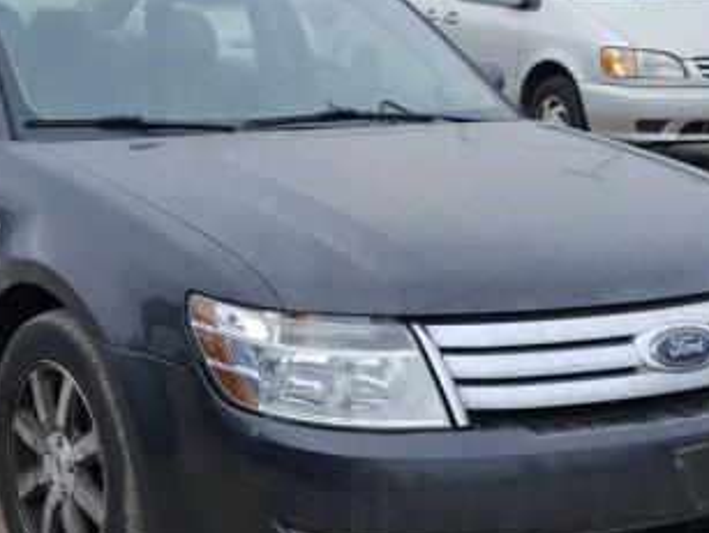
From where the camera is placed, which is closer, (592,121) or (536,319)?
(536,319)

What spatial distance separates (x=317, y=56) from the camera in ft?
15.6

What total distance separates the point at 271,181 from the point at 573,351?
0.88 m

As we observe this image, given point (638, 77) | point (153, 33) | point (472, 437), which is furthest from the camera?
point (638, 77)

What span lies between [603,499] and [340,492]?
529 millimetres

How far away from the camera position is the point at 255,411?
126 inches

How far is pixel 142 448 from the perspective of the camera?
3.37 m

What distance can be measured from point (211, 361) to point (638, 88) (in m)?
7.19

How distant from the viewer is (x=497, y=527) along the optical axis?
3.16m

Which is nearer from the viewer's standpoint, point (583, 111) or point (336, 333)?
point (336, 333)

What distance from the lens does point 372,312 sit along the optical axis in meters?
3.20

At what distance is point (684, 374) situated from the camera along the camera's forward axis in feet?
11.1

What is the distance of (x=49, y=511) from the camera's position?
378cm

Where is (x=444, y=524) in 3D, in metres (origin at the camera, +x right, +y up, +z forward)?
(0.18, -0.51, 3.14)

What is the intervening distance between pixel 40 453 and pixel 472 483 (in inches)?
46.8

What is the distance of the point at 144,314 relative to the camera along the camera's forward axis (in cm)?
338

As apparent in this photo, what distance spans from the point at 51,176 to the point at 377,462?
3.96 feet

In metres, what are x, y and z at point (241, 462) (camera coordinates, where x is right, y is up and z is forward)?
(-0.23, -0.39, 3.20)

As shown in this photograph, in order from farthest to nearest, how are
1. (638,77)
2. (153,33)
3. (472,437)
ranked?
(638,77) > (153,33) > (472,437)

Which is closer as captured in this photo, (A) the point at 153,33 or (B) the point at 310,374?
(B) the point at 310,374

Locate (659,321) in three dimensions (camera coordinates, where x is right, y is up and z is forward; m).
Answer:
(0.63, -0.12, 3.38)

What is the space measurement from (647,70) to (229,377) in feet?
23.8

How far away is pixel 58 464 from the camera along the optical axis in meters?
3.73
